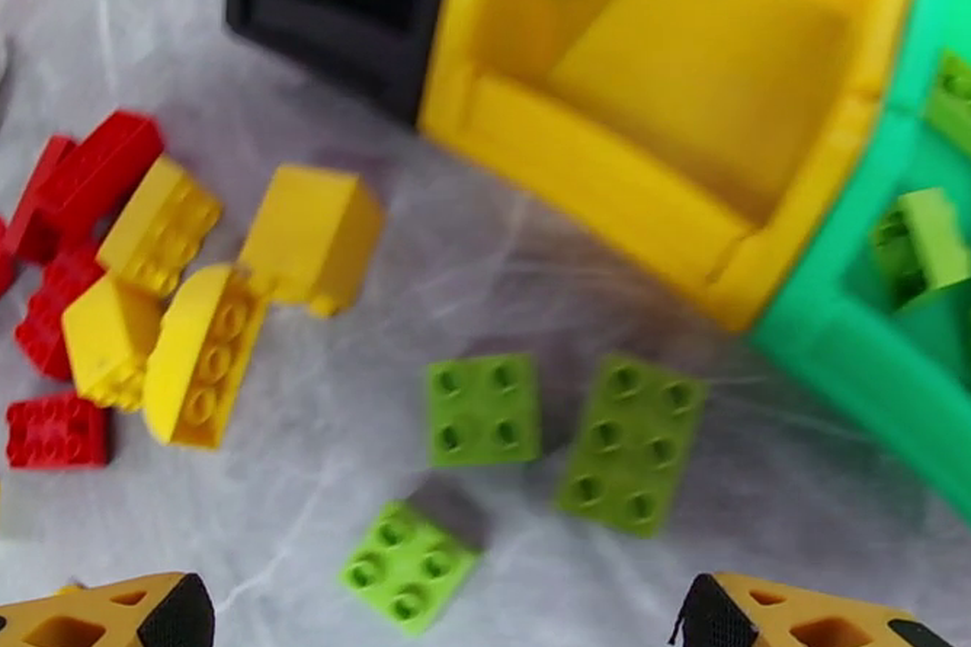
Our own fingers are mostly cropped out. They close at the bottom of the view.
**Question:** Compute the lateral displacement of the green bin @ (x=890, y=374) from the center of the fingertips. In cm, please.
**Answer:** 11.7 centimetres right.

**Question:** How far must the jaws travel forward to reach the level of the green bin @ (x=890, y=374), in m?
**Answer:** 0.048 metres.

